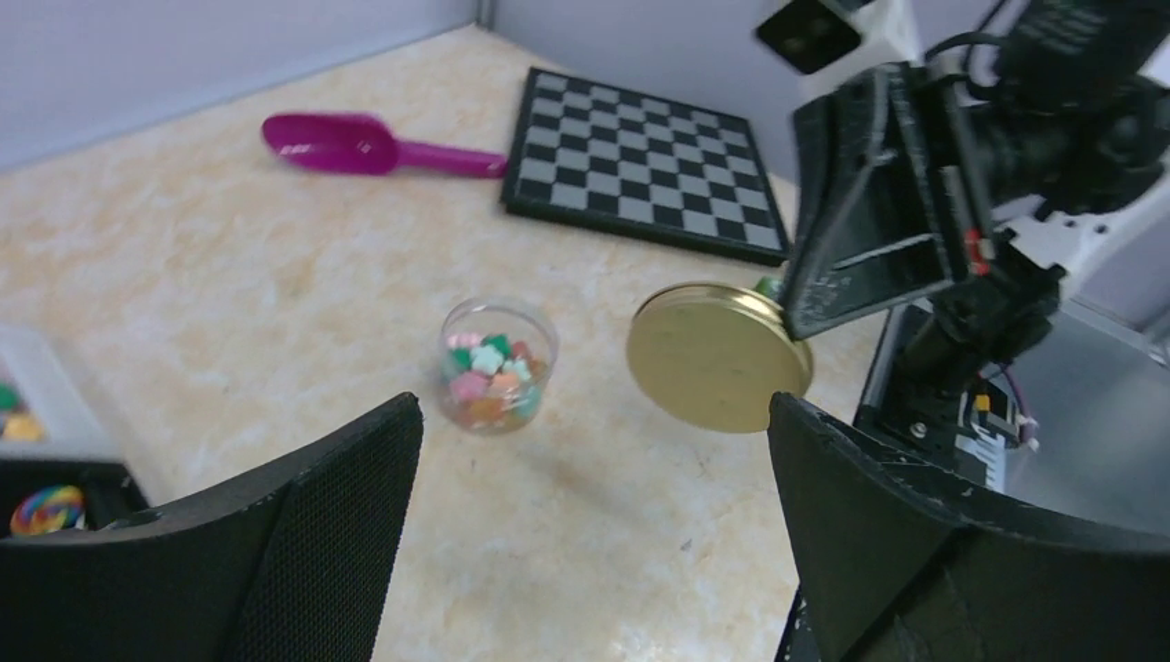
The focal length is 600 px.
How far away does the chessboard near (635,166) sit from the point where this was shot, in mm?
About 687 millimeters
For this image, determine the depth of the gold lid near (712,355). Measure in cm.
About 26.2 centimeters
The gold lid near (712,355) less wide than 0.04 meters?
Nope
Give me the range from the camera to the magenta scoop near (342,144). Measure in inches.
About 22.4 inches
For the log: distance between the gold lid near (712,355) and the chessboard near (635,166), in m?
About 0.470 meters
